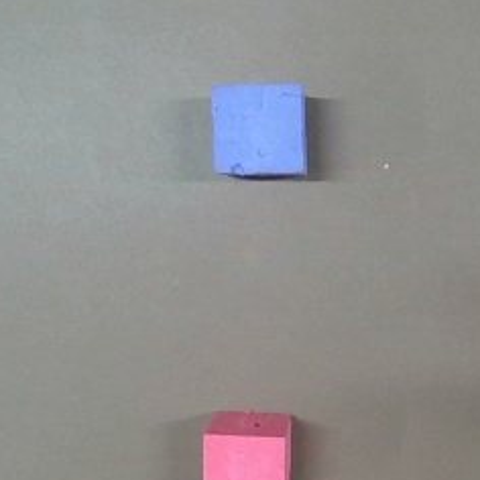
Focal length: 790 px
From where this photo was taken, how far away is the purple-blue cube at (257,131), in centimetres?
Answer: 53.4 centimetres.
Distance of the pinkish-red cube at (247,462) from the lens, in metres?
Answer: 0.572 metres.
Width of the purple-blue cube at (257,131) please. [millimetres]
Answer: 65 millimetres.
